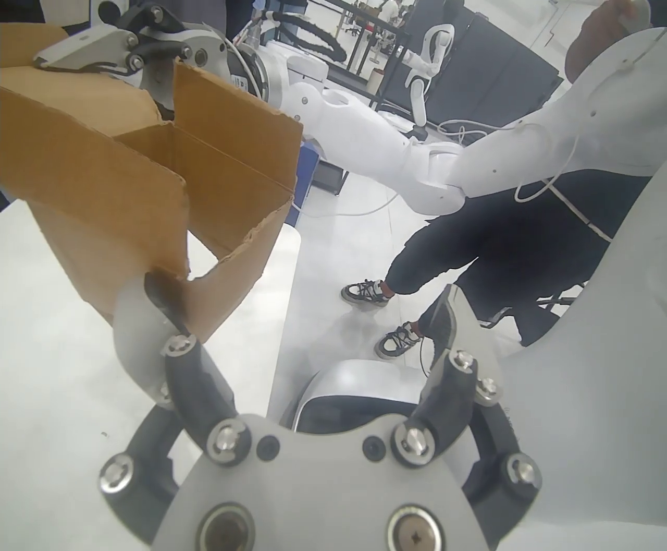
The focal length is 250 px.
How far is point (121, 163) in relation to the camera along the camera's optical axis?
0.078m

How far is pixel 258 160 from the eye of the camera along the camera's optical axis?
15.4 centimetres

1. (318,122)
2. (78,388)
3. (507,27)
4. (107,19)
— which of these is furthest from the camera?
(507,27)

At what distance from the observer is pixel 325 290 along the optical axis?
1.463 meters

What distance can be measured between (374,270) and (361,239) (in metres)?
0.283

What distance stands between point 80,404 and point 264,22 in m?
0.507

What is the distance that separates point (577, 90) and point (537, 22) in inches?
259.49

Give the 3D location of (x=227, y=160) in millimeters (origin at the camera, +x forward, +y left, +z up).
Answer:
(158, 62, 73)

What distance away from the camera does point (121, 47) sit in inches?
5.16

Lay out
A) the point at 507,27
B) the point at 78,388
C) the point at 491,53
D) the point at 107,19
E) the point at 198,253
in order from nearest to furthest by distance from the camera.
the point at 107,19 → the point at 78,388 → the point at 198,253 → the point at 491,53 → the point at 507,27

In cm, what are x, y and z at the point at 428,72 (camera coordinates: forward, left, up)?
(238.1, -104.4, 201.7)

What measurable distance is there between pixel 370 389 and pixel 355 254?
3.434 ft

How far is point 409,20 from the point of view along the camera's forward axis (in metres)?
2.466

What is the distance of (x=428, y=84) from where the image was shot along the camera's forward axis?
264.6 centimetres

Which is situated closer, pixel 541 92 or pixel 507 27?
pixel 541 92

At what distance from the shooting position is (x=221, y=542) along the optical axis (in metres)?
0.043

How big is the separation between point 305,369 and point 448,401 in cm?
116.8

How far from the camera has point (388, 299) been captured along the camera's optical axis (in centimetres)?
146.3

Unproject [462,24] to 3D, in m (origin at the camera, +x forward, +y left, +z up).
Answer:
(2.681, -1.639, 2.948)

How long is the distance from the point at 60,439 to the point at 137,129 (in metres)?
0.413

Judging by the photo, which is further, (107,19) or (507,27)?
(507,27)

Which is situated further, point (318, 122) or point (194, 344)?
point (318, 122)

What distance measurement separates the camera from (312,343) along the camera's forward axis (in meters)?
1.243
